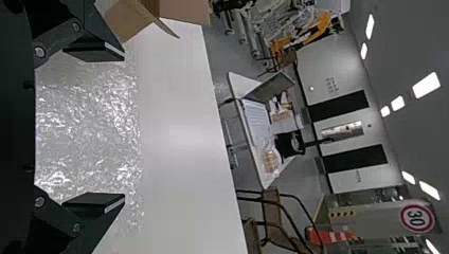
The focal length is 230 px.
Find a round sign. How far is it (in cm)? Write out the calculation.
Position in the image: (416, 215)
Opposite edges: (417, 204), (417, 232)
Size in the image = 232 - 204 = 28 px
Actual size ≈ 45.9 cm
Distance from the camera = focal length × actual size / size in the image = 230 × 45.9 / 28 = 377.0 cm
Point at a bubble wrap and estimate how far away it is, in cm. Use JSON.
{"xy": [88, 141], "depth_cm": 29.0}
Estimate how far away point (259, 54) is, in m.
4.685
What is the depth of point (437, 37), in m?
3.510
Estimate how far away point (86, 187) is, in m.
0.272
